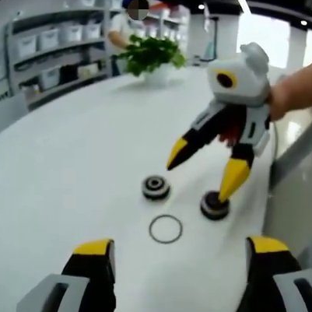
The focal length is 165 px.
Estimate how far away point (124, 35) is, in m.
1.120
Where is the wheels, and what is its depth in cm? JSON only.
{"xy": [155, 188], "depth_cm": 24.1}
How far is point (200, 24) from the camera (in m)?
3.661
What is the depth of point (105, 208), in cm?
23.2
